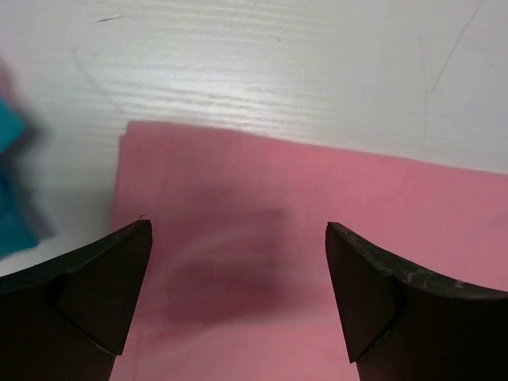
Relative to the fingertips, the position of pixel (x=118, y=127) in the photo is higher.
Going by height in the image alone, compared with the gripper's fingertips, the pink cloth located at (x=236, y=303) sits lower.
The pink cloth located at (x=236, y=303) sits 2.9 in from the gripper's fingertips.
